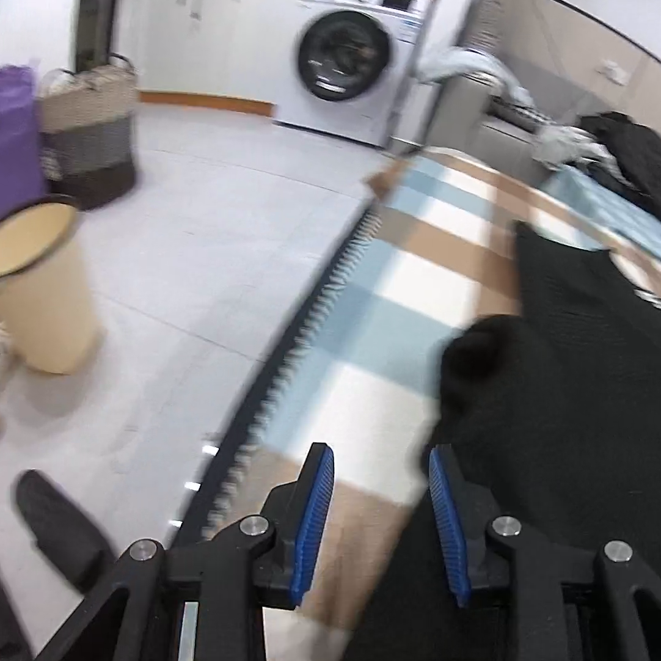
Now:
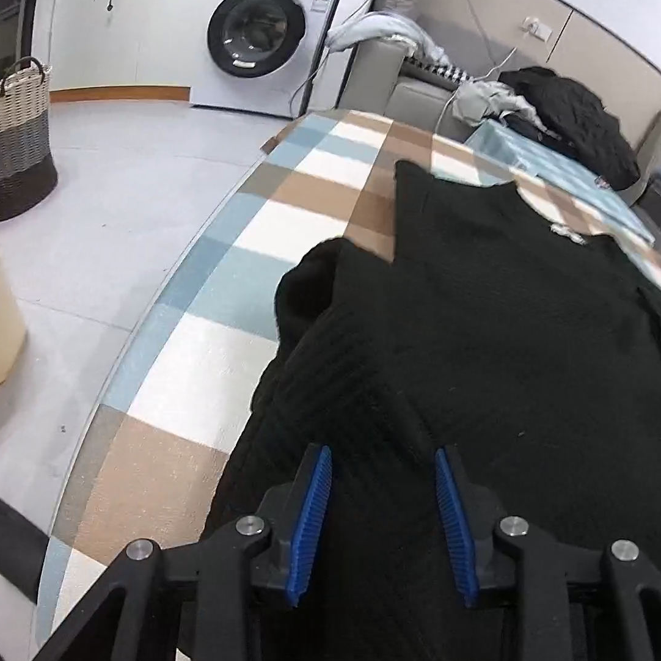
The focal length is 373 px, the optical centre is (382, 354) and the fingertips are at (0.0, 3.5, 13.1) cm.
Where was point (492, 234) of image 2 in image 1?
[594, 300]
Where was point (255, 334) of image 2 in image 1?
[409, 387]
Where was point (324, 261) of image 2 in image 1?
[493, 334]
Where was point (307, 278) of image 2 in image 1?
[476, 348]
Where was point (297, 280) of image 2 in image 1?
[465, 348]
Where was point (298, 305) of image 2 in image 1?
[459, 369]
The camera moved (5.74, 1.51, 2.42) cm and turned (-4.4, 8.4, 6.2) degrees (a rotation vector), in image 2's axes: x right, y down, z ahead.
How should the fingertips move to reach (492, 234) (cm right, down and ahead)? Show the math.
In image 1: (594, 300)
Lens distortion: too large to triangulate
Depth by eye ~ 33.1 cm
Right of the camera ~ 10.4 cm
Down from the camera ~ -11.4 cm
Offset = (right, down, depth) - fingertips = (10.4, -11.4, 33.1) - (0.0, 3.5, 13.1) = (10.4, -14.9, 20.0) cm
Between the fingers? no
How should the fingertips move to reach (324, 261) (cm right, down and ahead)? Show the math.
In image 1: (493, 334)
Lens distortion: small
With the camera's turn undone = (493, 334) rotated by (4.4, -8.4, -6.2) degrees = (432, 297)
Shift in x = 432 - 324 = 108 px
Pixels from centre = 432 - 382 = 50 px
Depth = (focal length * move right - pixels from centre * move ahead) / shift = (373 * 5.74 - 50 * 2.42) / 108 = (2141.02 - 121) / 108 = 2020.02 / 108 = 18.7 cm
Right of the camera ~ -3.0 cm
Down from the camera ~ -4.8 cm
Offset = (right, down, depth) - fingertips = (-3.0, -4.8, 18.7) - (0.0, 3.5, 13.1) = (-3.0, -8.3, 5.6) cm
Between the fingers? no
